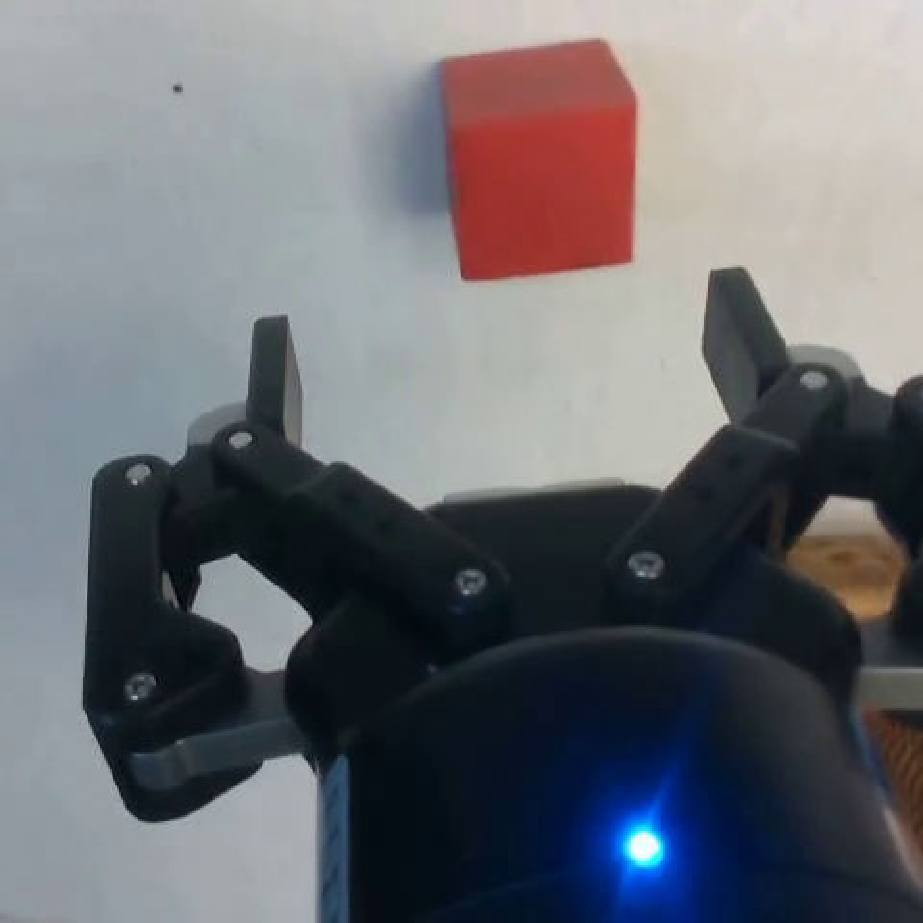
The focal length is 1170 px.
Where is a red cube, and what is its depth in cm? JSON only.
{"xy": [539, 116], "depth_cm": 30.6}
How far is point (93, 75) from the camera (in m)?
0.352
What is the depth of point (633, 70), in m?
0.350
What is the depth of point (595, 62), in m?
0.329
